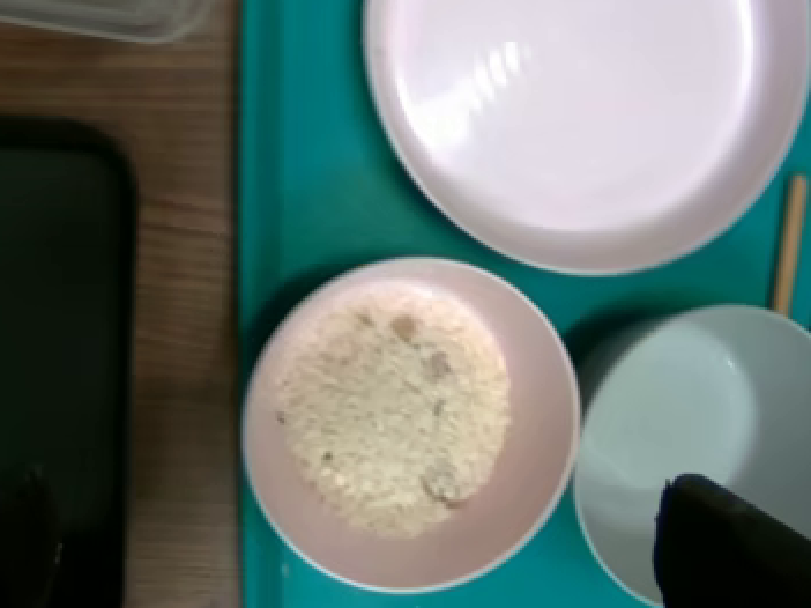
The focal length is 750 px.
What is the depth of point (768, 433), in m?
0.321
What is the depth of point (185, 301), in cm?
29.5
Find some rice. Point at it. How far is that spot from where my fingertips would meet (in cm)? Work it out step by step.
Where the fingertips would meet: at (353, 503), depth ≈ 9.5 cm
Rice: at (391, 375), depth ≈ 29.3 cm
Forward = object depth − fingertip depth = 29.3 − 9.5 = 19.8 cm
Right of the fingertips ≈ 1.3 cm
Down from the fingertips ≈ 2.0 cm
Straight-line distance = √(forward² + right² + down²) = √(19.8² + 1.3² + 2.0²) = 19.9 cm
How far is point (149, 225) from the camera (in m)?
0.290
